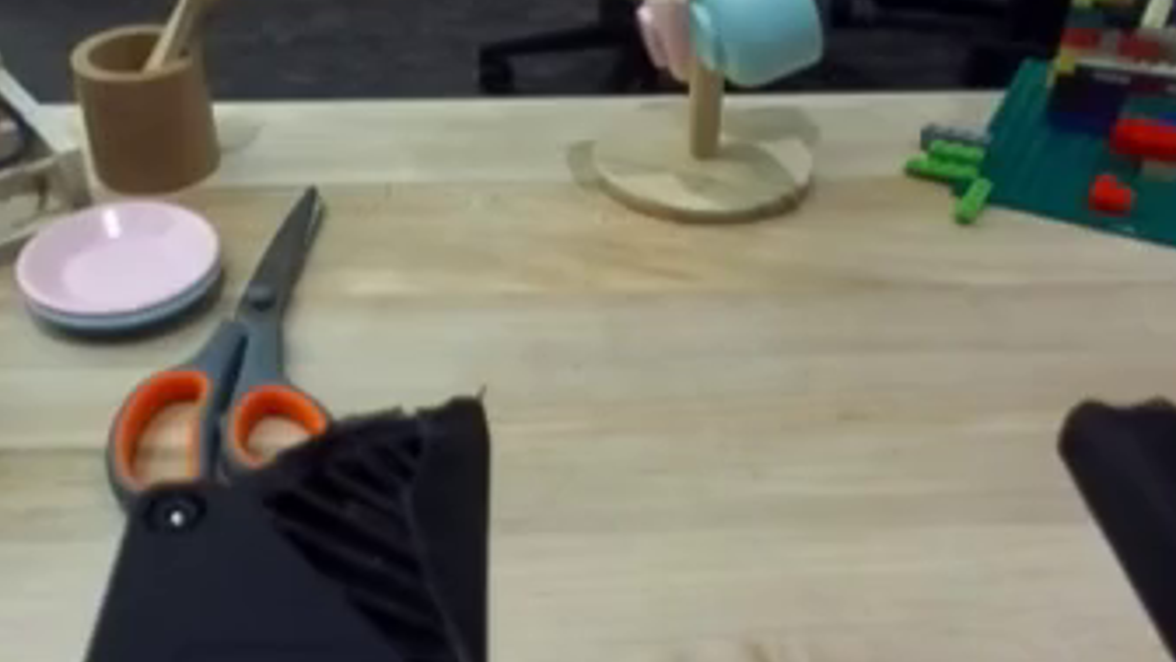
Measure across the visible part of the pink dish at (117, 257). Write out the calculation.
Physical size ≈ 7.9 cm
Edge pixels: (19, 257), (215, 257)
Size in pixels = 215 - 19 = 196 px
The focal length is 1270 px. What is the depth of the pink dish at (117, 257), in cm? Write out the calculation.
Distance from the camera = focal length × physical size / size in pixels = 1270 × 7.9 / 196 = 51.2 cm
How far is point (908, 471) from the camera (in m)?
0.432
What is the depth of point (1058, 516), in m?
0.414
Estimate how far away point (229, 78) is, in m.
2.706
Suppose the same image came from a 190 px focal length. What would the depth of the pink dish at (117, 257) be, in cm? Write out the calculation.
Distance from the camera = focal length × physical size / size in pixels = 190 × 7.9 / 196 = 7.7 cm
